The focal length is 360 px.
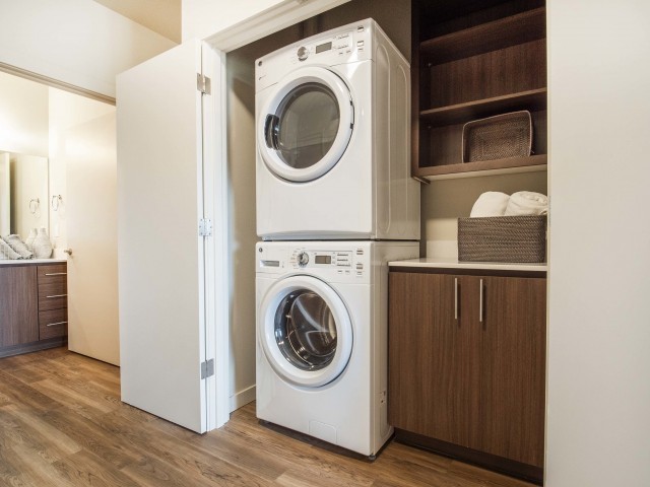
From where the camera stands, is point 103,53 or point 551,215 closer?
point 551,215

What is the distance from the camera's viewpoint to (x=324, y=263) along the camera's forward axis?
154 cm

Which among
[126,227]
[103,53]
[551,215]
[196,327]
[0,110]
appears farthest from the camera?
[0,110]

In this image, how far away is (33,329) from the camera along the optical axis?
308 centimetres

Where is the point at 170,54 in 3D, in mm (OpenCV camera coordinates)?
(-780, -954, 1807)

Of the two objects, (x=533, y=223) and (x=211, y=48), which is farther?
(x=211, y=48)

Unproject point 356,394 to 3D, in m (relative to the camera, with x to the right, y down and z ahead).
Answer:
(0.13, 0.62, 1.48)

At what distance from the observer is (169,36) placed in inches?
111

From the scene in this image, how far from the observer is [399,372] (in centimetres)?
156

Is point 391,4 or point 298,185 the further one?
point 391,4

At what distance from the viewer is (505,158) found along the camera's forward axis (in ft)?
5.44

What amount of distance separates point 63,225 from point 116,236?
120 centimetres

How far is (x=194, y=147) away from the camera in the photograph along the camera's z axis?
172 cm

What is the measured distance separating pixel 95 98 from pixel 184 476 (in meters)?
2.39

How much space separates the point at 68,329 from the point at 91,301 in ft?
1.69

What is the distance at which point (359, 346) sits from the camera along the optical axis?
1474 mm

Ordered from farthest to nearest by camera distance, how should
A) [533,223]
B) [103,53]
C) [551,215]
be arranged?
[103,53] > [533,223] > [551,215]

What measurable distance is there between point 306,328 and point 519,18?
171 centimetres

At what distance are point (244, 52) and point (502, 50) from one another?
140 cm

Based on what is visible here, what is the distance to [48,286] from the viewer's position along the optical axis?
3.18m

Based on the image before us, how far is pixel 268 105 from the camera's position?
1652 mm

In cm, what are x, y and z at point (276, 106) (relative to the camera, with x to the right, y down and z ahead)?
(-22, -64, 166)

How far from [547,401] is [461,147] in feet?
4.30
